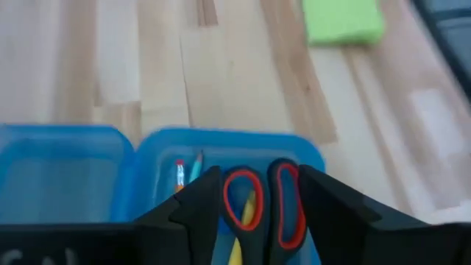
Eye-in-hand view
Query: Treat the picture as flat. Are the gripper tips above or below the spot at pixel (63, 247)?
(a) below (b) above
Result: b
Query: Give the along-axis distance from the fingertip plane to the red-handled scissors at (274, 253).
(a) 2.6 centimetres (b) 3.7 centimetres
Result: b
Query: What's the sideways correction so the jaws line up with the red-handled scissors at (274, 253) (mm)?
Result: right by 16 millimetres
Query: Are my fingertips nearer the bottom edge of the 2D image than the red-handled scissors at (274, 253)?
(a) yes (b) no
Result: b
